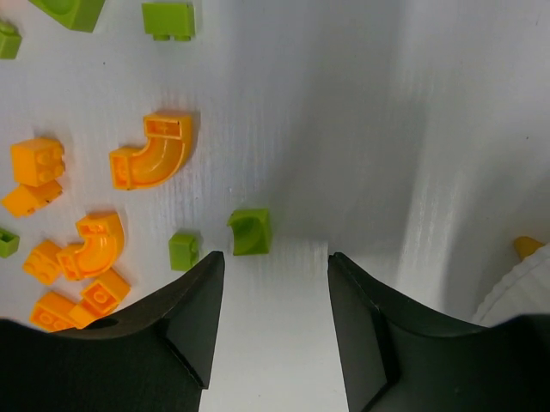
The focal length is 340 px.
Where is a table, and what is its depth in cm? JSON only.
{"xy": [275, 255], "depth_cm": 15.5}
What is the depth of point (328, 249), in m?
0.150
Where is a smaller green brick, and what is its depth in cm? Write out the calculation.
Position in the image: (183, 249)
Endpoints: (169, 251), (198, 251)
Size in pixels = 198 − 169 = 29 px
True size ≈ 1.3 cm
Depth = focal length × true size / size in pixels = 340 × 1.3 / 29 = 15.2 cm
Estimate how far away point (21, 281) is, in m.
0.180
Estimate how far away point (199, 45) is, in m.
0.122
